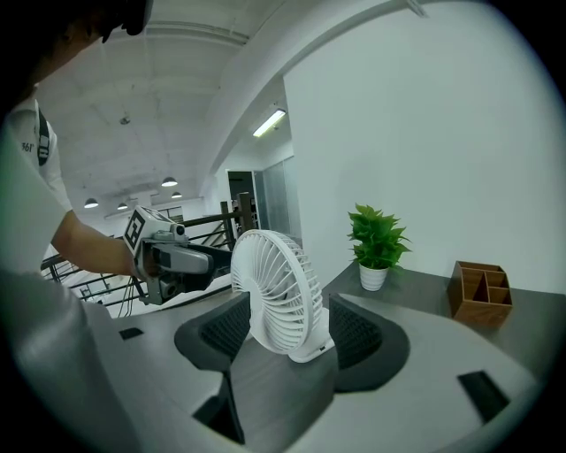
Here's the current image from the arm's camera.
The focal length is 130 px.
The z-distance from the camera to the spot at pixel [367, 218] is 0.38 m.
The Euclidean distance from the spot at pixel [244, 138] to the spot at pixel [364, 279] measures 4.20 m.
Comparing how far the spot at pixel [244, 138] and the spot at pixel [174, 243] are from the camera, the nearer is the spot at pixel [174, 243].
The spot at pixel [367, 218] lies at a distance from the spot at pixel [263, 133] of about 3.62 m.
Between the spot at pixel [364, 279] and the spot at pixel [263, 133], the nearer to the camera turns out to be the spot at pixel [364, 279].
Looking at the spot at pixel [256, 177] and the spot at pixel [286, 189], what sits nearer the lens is the spot at pixel [286, 189].
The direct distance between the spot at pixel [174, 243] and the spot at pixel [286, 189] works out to 3.88 m.
